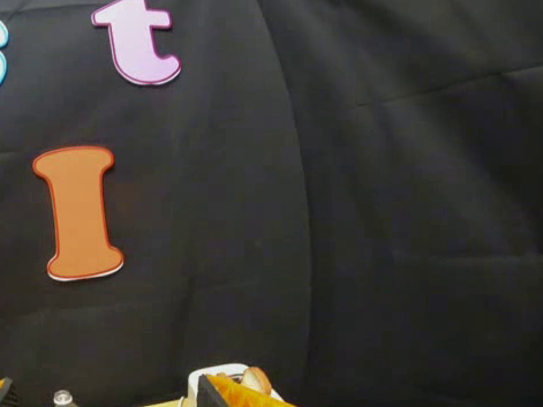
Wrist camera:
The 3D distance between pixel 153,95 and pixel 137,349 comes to 25.3 in.
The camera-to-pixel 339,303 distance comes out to 33.6 in.
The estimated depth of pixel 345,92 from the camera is 32.0 in.
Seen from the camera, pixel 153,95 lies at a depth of 29.2 in.
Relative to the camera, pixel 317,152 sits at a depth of 35.0 in.
